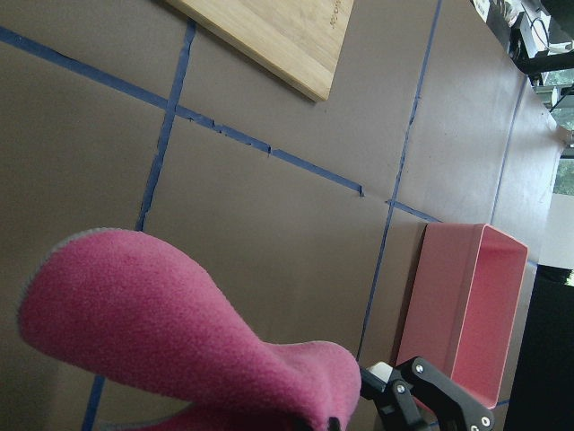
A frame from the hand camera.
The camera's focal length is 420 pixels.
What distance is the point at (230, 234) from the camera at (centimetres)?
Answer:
45.8 cm from the camera.
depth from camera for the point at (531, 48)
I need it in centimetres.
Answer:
Approximately 118.3 cm.
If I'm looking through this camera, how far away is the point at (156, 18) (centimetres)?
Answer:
Roughly 37.3 cm from the viewpoint.
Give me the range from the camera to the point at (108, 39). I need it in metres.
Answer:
It's about 0.348 m away.
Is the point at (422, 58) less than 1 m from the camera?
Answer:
Yes.
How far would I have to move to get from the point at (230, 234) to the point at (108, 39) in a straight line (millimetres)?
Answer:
Estimated: 218 mm.
